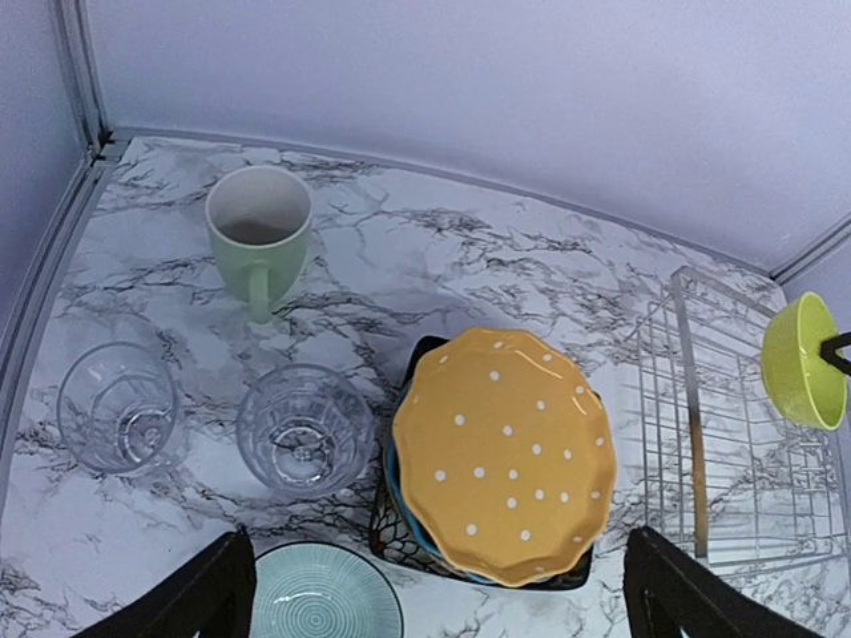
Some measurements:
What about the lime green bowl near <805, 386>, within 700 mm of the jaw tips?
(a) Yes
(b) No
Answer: a
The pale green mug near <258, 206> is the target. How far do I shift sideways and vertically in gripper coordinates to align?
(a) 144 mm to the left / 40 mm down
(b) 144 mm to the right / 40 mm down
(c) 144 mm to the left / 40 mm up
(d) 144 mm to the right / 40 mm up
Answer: c
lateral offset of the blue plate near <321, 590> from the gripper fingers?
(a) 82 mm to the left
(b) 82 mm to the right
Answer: a
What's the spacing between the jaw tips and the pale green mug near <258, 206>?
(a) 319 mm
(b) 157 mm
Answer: a
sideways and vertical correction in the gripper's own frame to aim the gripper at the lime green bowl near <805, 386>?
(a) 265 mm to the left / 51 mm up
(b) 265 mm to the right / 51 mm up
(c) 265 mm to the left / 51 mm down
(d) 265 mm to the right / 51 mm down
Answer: d
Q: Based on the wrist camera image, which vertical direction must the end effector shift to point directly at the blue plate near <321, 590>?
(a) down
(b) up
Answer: a
